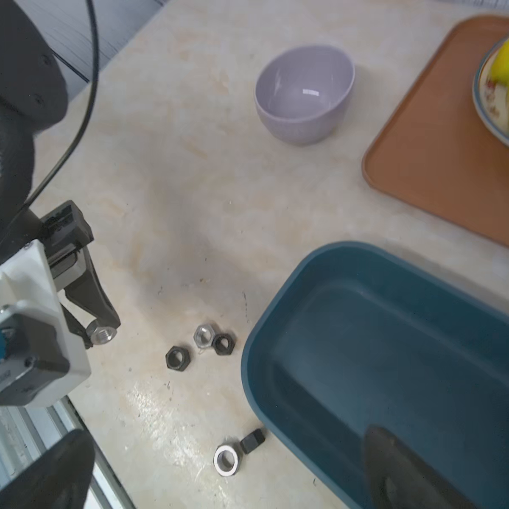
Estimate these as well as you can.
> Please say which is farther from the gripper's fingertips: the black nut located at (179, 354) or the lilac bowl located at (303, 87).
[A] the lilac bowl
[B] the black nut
[A] the lilac bowl
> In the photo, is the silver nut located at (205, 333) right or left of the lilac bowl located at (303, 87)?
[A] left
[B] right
[A] left
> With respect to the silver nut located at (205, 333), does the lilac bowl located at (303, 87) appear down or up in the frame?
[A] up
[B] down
[A] up
